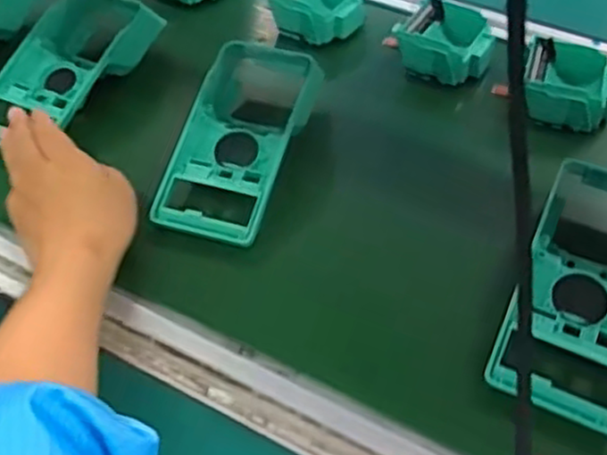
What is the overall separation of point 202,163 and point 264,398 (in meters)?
0.195

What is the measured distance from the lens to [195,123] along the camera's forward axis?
21.82 inches

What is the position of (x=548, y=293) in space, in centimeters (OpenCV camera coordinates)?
(16.0, 4.3, 46.7)

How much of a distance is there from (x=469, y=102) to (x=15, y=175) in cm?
38.1

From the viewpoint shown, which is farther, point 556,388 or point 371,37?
point 371,37

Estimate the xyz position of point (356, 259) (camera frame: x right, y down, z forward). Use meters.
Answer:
(0.039, 0.023, 0.519)

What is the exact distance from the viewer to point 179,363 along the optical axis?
0.452m

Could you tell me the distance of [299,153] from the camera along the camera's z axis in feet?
1.882

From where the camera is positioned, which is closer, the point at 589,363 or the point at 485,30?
the point at 589,363

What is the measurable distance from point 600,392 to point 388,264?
0.520ft

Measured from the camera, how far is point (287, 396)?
0.437 metres

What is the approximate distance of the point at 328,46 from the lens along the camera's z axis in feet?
2.214

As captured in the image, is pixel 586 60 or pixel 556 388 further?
pixel 586 60

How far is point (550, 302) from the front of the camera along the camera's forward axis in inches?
18.28

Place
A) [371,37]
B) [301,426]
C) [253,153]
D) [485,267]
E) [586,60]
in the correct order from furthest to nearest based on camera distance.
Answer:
[371,37] > [586,60] > [253,153] > [485,267] > [301,426]

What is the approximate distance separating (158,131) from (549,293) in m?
0.355

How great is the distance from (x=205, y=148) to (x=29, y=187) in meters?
0.133

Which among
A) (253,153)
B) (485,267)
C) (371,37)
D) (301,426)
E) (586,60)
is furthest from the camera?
(371,37)

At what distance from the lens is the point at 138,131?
2.029 ft

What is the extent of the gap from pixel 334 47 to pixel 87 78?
0.231m

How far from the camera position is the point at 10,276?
0.492 metres

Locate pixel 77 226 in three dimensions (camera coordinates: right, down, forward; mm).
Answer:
(-145, -1, 457)

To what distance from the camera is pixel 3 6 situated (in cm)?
63.8
